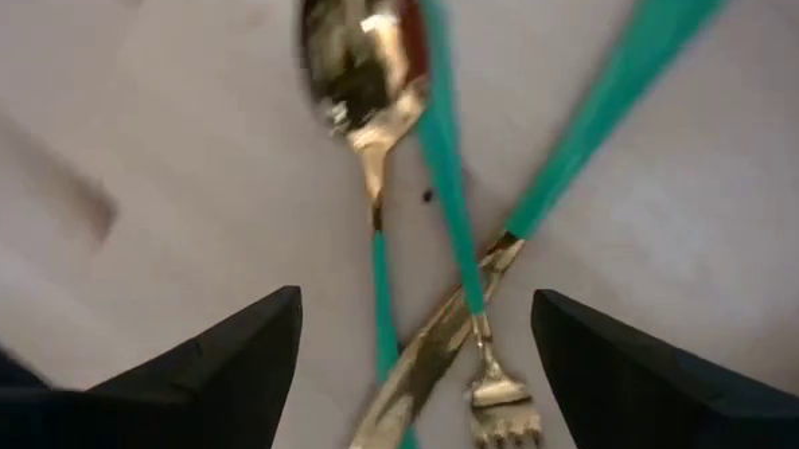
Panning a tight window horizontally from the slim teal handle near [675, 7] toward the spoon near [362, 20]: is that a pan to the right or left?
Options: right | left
left
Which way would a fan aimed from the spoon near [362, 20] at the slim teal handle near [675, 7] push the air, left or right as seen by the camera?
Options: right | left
right
